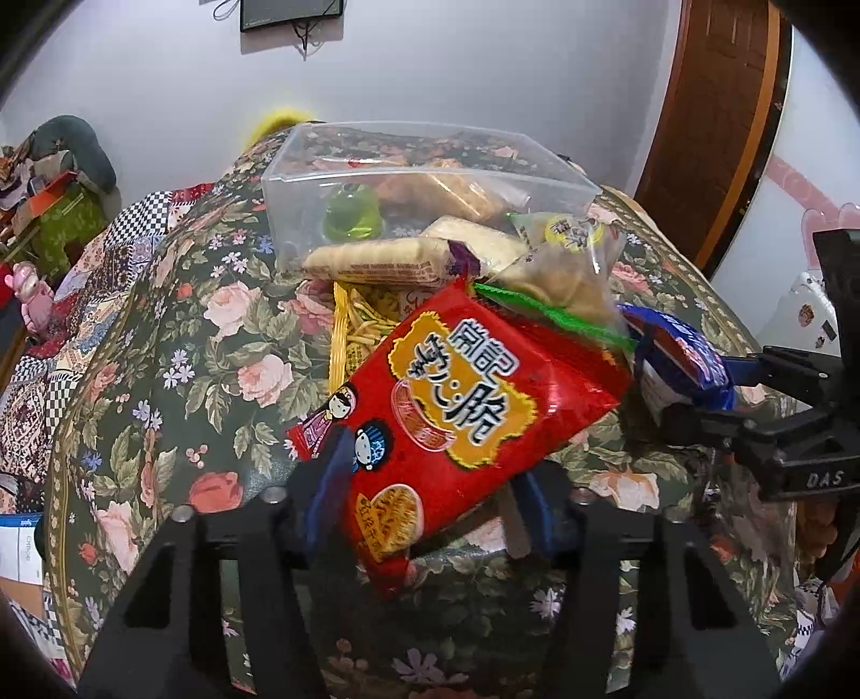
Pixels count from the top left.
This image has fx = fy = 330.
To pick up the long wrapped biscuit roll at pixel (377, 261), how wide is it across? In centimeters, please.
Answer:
Around 2.2 centimeters across.
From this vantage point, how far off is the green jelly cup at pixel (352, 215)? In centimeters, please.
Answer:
20.6 centimeters from the camera.
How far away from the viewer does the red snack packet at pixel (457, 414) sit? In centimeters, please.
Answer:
Estimated at 9.5 centimeters.
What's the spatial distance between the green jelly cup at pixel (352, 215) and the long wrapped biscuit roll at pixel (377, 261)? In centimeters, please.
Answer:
Roughly 7.8 centimeters.
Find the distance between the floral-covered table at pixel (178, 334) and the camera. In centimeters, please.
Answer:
About 17.0 centimeters from the camera.
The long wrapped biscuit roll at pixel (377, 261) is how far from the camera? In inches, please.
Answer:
About 5.9 inches.
